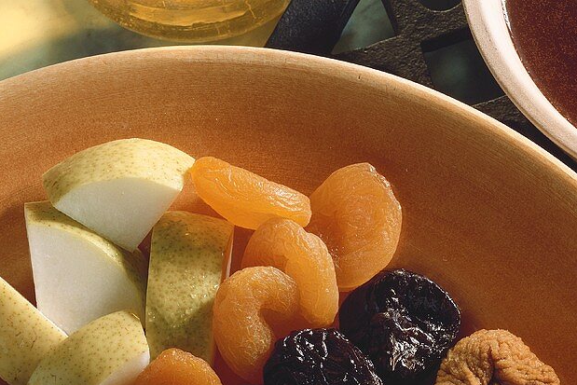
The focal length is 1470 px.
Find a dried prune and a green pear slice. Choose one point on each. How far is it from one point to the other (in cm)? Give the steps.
Dried prune: pixel (401, 326), depth ≈ 40.3 cm
Green pear slice: pixel (185, 281), depth ≈ 39.6 cm
Difference across the image ≈ 5.9 cm
Depth difference = 40.3 − 39.6 = 0.7 cm
Total distance = √(difference across the image² + depth difference²) = √(5.9² + 0.7²) = 5.9 cm
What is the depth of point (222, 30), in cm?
48.3
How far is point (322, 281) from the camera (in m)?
0.396
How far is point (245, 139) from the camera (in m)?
0.428
